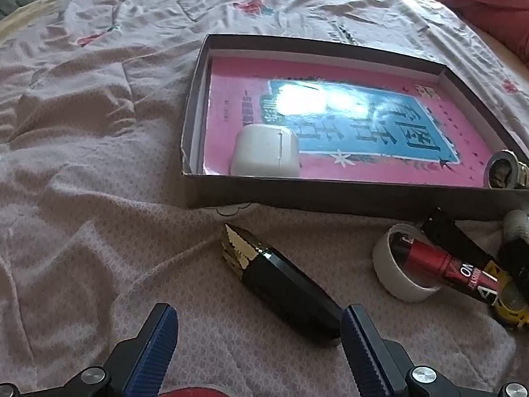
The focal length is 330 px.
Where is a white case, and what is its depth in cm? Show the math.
Position in the image: (265, 151)
Endpoints: (234, 149), (298, 152)
Size in the image = √((298 - 234)² + (152 - 149)²) = 64 px
True size ≈ 4.2 cm
Distance = focal length × true size / size in the image = 330 × 4.2 / 64 = 21.7 cm
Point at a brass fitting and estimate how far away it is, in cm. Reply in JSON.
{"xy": [505, 173], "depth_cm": 22.4}
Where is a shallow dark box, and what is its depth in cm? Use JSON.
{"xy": [321, 199], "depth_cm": 19.3}
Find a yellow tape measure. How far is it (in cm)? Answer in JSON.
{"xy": [516, 306], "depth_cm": 16.8}
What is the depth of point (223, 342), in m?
0.16
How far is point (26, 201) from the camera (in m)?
0.18
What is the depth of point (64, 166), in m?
0.20
